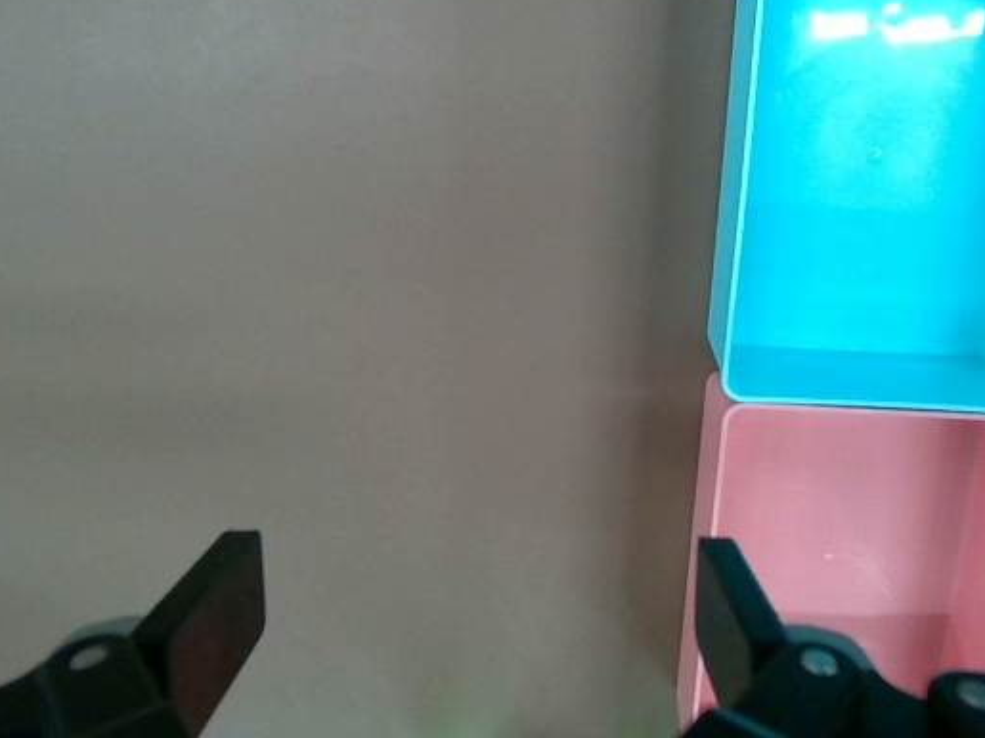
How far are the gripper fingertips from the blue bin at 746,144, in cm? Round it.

approximately 35 centimetres

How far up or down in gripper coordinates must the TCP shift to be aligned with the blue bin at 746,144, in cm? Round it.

up 11 centimetres

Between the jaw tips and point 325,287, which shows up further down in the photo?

the jaw tips

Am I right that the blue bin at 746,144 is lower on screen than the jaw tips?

no

